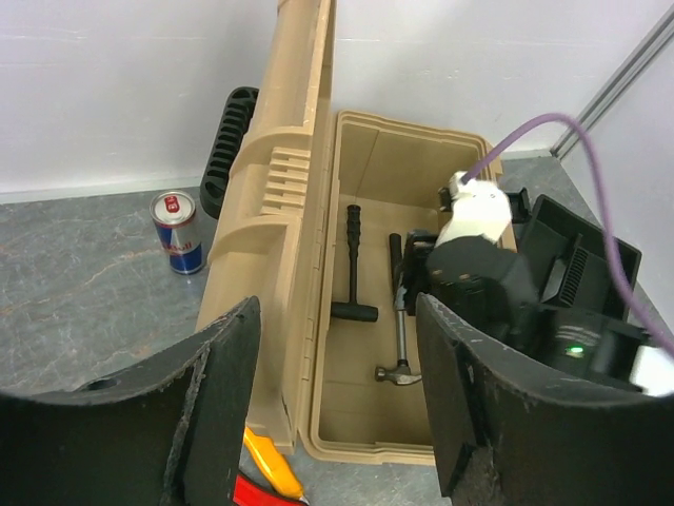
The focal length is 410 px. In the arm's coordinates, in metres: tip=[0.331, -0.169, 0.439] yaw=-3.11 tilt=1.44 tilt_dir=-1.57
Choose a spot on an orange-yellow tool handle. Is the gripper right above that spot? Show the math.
Orange-yellow tool handle: at (270, 461)
Spot straight below the gripper: (277, 454)
Gap right in the picture ≈ -0.007 m
Gap up in the picture ≈ -0.006 m
Picture right, in the arm's axes = (cos(yaw), sin(yaw)) = (cos(-3.11), sin(-3.11)) = (-1.000, -0.032)
Picture up, in the arm's axes = (-sin(yaw), cos(yaw)) = (0.032, -1.000)
Move = gap right · picture right + gap up · picture up = -0.007 · (-1.000, -0.032) + (-0.006) · (0.032, -1.000) = (0.007, 0.006) m
Goal = tip + move = (0.331, -0.169) + (0.007, 0.006) = (0.338, -0.163) m
Length of the move = √(0.007² + 0.006²) = 0.009 m
Lined up (within 0.02 m)? 0.009 < 0.02, so yes
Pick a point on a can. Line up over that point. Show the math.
Can: at (174, 208)
Spot straight below the gripper: (277, 454)
Gap right in the picture ≈ -0.150 m
Gap up in the picture ≈ 0.255 m
Picture right, in the arm's axes = (cos(yaw), sin(yaw)) = (cos(-3.11), sin(-3.11)) = (-1.000, -0.032)
Picture up, in the arm's axes = (-sin(yaw), cos(yaw)) = (0.032, -1.000)
Move = gap right · picture right + gap up · picture up = -0.150 · (-1.000, -0.032) + 0.255 · (0.032, -1.000) = (0.158, -0.250) m
Goal = tip + move = (0.331, -0.169) + (0.158, -0.250) = (0.489, -0.419) m
Length of the move = √(0.158² + (-0.250)²) = 0.296 m
Lined up to begin with (within 0.02 m)? 0.296 ≥ 0.02, so no
